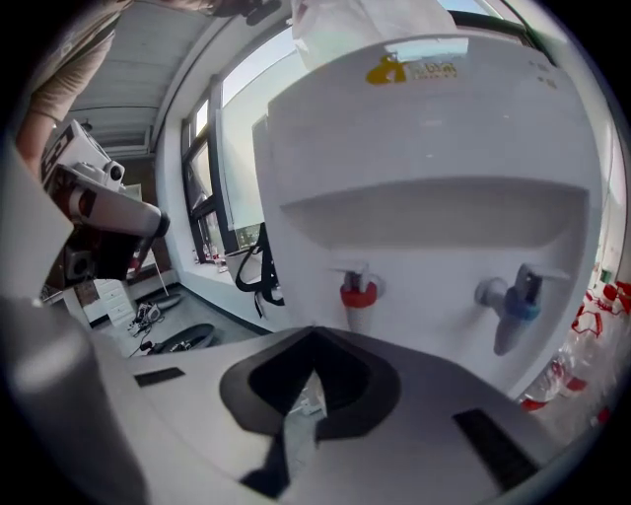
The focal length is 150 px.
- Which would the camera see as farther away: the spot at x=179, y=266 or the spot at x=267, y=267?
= spot at x=179, y=266
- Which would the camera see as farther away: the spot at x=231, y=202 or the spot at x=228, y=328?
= spot at x=231, y=202
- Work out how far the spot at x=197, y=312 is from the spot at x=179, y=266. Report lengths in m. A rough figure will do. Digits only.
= 0.9
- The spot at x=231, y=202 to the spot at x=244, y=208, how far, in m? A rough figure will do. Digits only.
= 0.2
